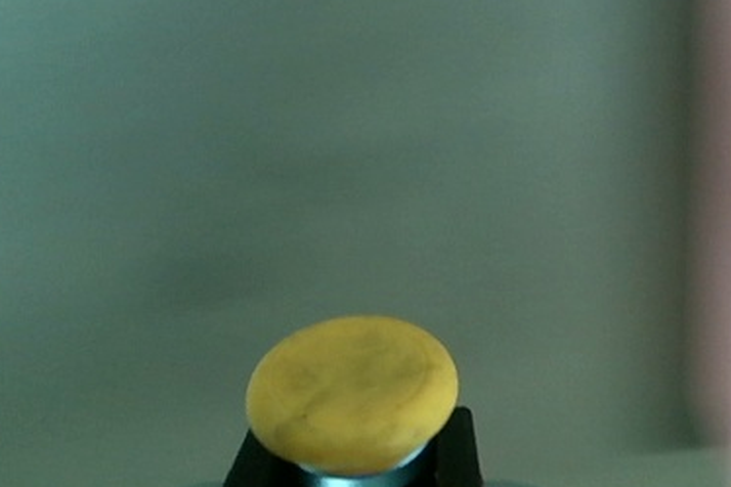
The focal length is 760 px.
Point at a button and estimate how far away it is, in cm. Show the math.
Location: (350, 396)
Opposite edges: (245, 396), (458, 396)
Apparent size = 458 - 245 = 213 px
True size ≈ 4.4 cm
Depth = focal length * true size / apparent size = 760 * 4.4 / 213 = 15.7 cm
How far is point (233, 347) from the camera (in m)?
0.449
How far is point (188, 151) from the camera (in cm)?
40.3
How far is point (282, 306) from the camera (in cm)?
43.7
